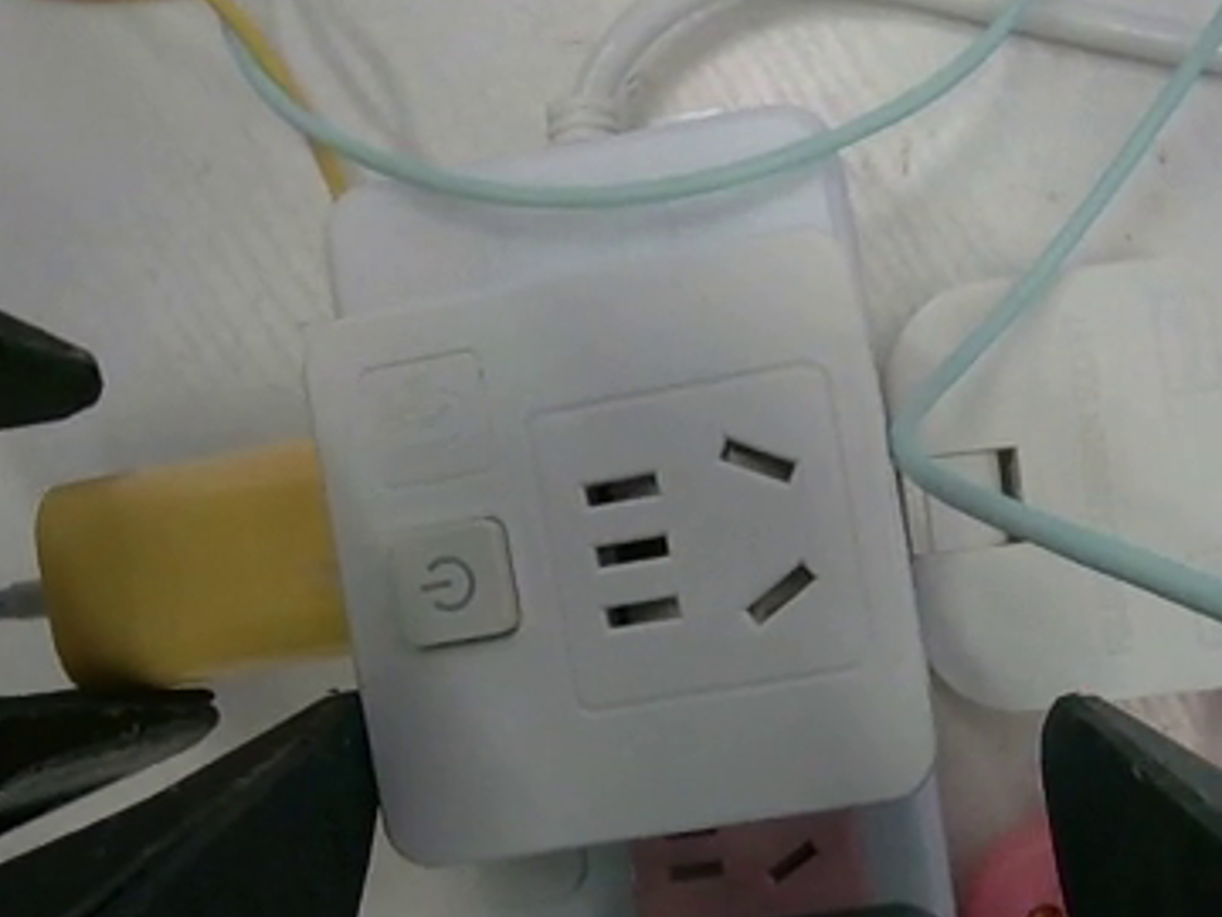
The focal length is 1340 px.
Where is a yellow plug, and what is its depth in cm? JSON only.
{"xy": [188, 572], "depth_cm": 15.9}
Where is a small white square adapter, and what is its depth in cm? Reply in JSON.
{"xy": [616, 497], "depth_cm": 14.0}
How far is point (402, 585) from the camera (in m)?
0.14
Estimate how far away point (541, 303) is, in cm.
14.0
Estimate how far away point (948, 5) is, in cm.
21.6
